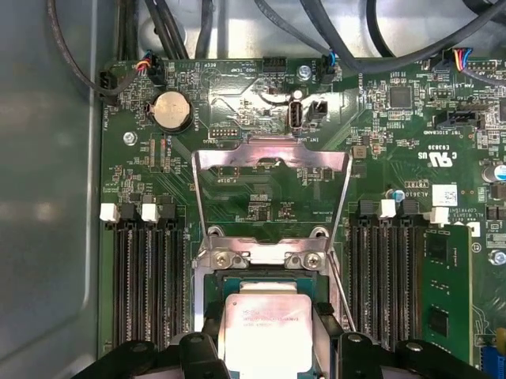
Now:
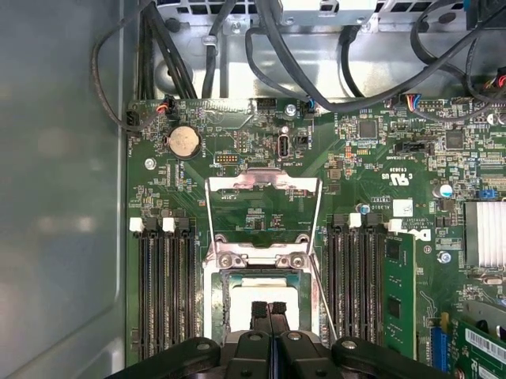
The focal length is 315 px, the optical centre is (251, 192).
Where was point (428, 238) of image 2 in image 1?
[477, 234]
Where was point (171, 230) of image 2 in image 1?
[153, 219]
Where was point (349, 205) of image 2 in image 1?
[376, 192]
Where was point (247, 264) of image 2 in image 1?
[249, 264]
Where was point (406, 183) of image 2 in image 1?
[449, 164]
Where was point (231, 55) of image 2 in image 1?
[231, 10]
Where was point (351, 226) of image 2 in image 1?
[382, 216]
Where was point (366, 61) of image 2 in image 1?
[396, 17]
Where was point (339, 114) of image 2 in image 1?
[365, 77]
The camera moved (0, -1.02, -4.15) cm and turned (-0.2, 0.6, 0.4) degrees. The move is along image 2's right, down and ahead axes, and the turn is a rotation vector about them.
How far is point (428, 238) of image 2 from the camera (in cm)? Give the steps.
Match in image 1: (477, 234)
Lens distortion: small
Without the rotation = (477, 234) rotated by (0.2, -0.6, -0.4) degrees = (472, 231)
Parallax in x = 472 - 428 = 44 px
Pixels from centre = 472 - 251 = 221 px
Depth = (focal length · move right - pixels from centre · move ahead) / parallax = (315 · 0 - 221 · (-4.15)) / 44 = (0 - (-917.15)) / 44 = 917.15 / 44 = 20.8 cm
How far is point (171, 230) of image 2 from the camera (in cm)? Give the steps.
Match in image 1: (153, 219)
Lens distortion: small
Without the rotation = (153, 219) rotated by (0.2, -0.6, -0.4) degrees = (150, 219)
Parallax in x = 150 - 171 = -21 px
Pixels from centre = 150 - 251 = -101 px
Depth = (focal length · move right - pixels from centre · move ahead) / parallax = (315 · 0 - (-101) · (-4.15)) / (-21) = (0 - 419.15) / (-21) = -419.15 / (-21) = 20.0 cm
